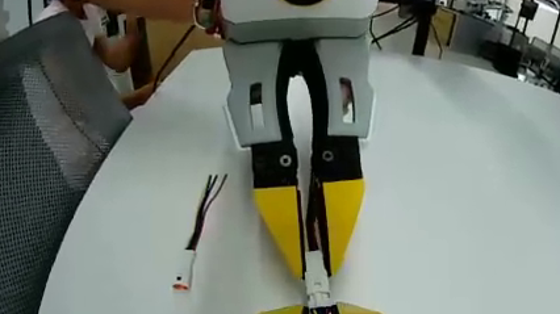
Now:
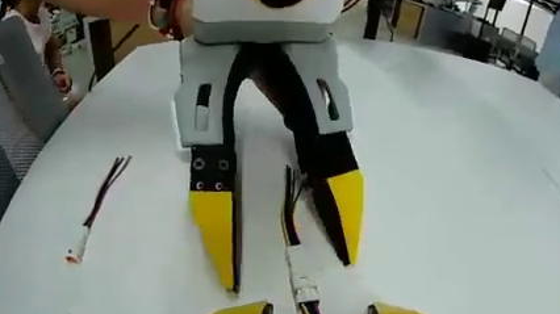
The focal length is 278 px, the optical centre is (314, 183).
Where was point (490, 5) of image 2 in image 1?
[521, 14]
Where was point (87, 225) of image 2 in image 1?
[191, 249]
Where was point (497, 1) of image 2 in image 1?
[528, 10]
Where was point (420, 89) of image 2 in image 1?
[478, 114]
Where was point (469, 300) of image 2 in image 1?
[534, 311]
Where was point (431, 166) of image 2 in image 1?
[500, 194]
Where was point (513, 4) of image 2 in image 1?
[543, 13]
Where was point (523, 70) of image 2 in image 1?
[554, 80]
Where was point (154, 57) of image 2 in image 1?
[215, 63]
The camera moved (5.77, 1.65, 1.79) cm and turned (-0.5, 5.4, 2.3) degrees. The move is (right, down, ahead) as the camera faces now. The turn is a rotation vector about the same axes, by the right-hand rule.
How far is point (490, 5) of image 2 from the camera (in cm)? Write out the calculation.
In image 1: (521, 14)
Lens distortion: too large to triangulate
Estimated depth ≈ 303.2 cm
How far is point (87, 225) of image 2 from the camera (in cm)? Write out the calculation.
In image 1: (191, 249)
Lens distortion: too large to triangulate
Estimated depth ≈ 13.8 cm
